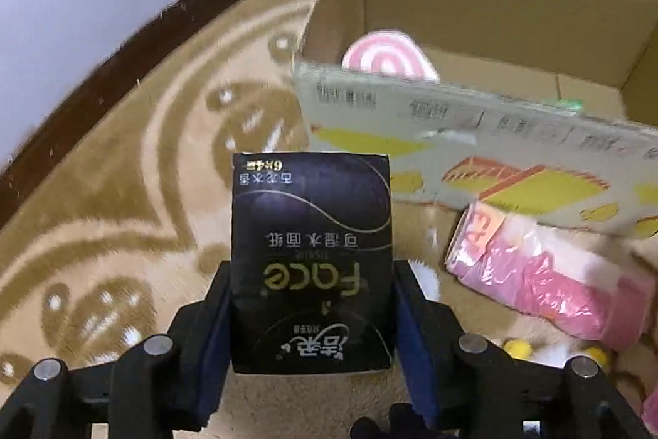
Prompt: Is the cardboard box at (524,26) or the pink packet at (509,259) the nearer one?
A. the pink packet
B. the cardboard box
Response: A

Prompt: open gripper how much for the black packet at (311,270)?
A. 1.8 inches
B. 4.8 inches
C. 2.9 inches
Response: A

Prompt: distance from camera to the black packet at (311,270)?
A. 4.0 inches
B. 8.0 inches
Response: A

